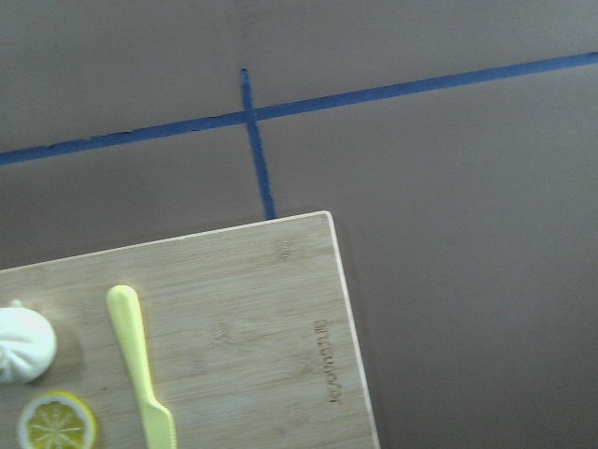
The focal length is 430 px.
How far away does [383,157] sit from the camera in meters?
0.364

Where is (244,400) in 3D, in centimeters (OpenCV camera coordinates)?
(-4.4, 13.9, 34.9)

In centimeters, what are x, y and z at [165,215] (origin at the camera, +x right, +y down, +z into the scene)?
(-11.0, -0.9, 35.8)

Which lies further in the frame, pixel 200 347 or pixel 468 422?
pixel 468 422

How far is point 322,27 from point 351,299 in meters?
0.227

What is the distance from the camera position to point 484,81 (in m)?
0.367

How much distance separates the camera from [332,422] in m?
0.352

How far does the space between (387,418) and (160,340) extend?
20.0cm

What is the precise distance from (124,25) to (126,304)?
8.83 inches

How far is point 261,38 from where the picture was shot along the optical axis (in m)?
0.358

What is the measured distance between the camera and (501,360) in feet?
1.225

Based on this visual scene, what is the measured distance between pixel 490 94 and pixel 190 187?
0.264 meters

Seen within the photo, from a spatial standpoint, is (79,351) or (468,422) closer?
(79,351)

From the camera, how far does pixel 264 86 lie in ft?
1.177

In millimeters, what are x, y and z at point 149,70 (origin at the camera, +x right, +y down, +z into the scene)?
(-123, -128, 355)

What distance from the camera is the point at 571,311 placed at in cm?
37.5

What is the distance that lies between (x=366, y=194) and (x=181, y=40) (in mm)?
197

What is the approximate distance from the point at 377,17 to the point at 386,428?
34.6 centimetres

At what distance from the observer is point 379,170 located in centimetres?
36.4

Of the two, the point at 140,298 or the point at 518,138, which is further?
the point at 518,138

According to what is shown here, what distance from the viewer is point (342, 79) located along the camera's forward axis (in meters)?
0.361
